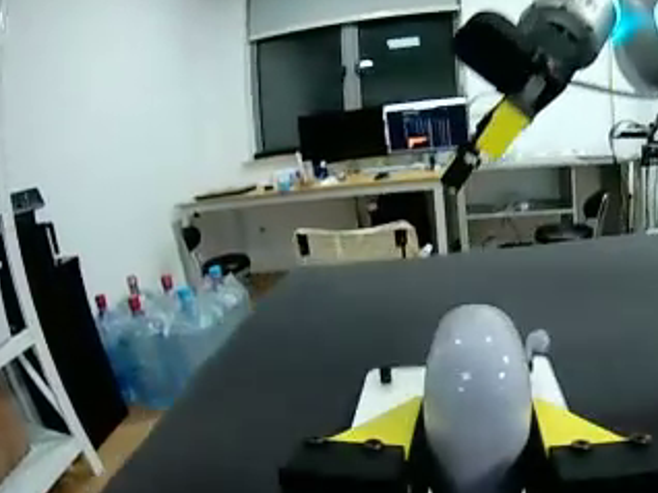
In the depth comparison of the surface at [421, 415] and the surface at [160, 251], the closer one is the surface at [421, 415].
In the depth comparison of the surface at [387, 143] and the surface at [493, 150], the closer one is the surface at [493, 150].
In the depth comparison of the surface at [162, 458] and the surface at [272, 143], the closer one is the surface at [162, 458].
